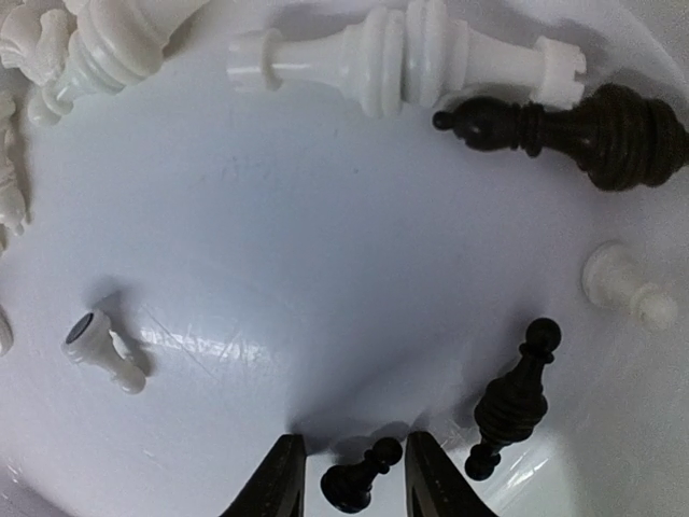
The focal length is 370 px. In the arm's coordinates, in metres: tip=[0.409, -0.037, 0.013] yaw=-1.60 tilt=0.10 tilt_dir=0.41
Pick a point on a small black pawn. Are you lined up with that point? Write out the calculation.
Small black pawn: at (346, 484)
Going straight down, the gripper lands at: (355, 451)
Error right in the picture ≈ -0.002 m
Error up in the picture ≈ -0.006 m
Picture right, in the arm's axes = (cos(yaw), sin(yaw)) = (cos(-1.60), sin(-1.60)) = (-0.029, -1.000)
Picture up, in the arm's axes = (-sin(yaw), cos(yaw)) = (1.000, -0.029)
Move = error right · picture right + error up · picture up = -0.002 · (-0.029, -1.000) + (-0.006) · (1.000, -0.029) = (-0.006, 0.002) m
New position = tip + move = (0.409, -0.037) + (-0.006, 0.002) = (0.403, -0.035) m
Length of the move = √((-0.006)² + 0.002²) = 0.006 m
Lined up (within 0.02 m)? 0.006 < 0.02, so yes
